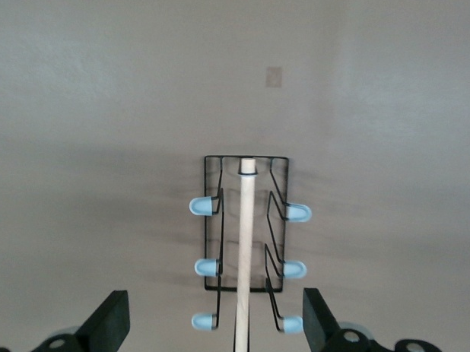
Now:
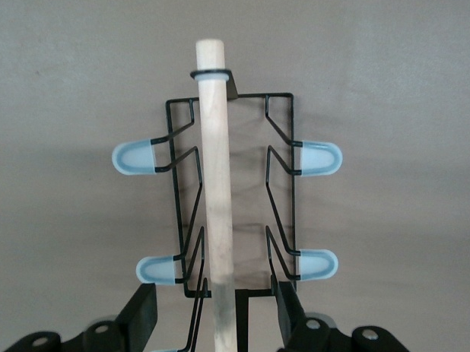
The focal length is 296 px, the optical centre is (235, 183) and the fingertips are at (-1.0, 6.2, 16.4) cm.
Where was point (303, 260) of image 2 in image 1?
[287, 267]
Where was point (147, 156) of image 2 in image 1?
[208, 206]
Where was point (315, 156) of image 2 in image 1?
[297, 212]
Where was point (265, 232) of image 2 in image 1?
[264, 248]
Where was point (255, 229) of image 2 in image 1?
[257, 245]
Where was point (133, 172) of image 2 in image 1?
[199, 213]
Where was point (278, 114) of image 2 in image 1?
[278, 169]
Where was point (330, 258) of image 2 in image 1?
[302, 267]
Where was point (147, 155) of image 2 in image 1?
[208, 205]
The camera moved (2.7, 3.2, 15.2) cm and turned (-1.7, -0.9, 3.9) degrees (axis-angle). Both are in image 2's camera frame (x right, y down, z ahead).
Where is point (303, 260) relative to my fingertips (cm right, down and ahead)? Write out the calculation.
Match in image 1: (287, 267)
Lens distortion: small
With the camera's turn undone = (287, 267) rotated by (1.7, 0.9, -3.9) degrees = (297, 254)
Parallax in x = 297 − 303 = -6 px, too small to triangulate
Depth ≈ 18.7 cm
Right of the camera = (x − centre x) × depth / focal length = (303 − 235) × 18.7 / 296 = 4.3 cm
Down from the camera = (y − centre y) × depth / focal length = (260 − 183) × 18.7 / 296 = 4.9 cm
Offset = (right, down, depth) − fingertips = (4.3, 4.9, 18.7) − (-1.0, 6.2, 16.4) = (5.3, -1.3, 2.3) cm
Between the fingers? no
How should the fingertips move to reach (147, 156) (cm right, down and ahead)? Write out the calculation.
Match in image 1: (208, 206)
Lens distortion: small
With the camera's turn undone = (208, 206) rotated by (1.7, 0.9, -3.9) degrees = (214, 199)
Parallax in x = 214 − 147 = 67 px
Pixels from centre = 214 − 235 = -21 px
Depth = (focal length × move right − pixels from centre × move ahead) / parallax = (296 × 2.7 − (-21) × 15.2) / 67 = (799.2 − (-319.2)) / 67 = 1118.4 / 67 = 16.7 cm
Right of the camera = (x − centre x) × depth / focal length = (147 − 235) × 16.7 / 296 = -5.0 cm
Down from the camera = (y − centre y) × depth / focal length = (156 − 183) × 16.7 / 296 = -1.5 cm
Offset = (right, down, depth) − fingertips = (-5.0, -1.5, 16.7) − (-1.0, 6.2, 16.4) = (-4.0, -7.7, 0.3) cm
Between the fingers? no
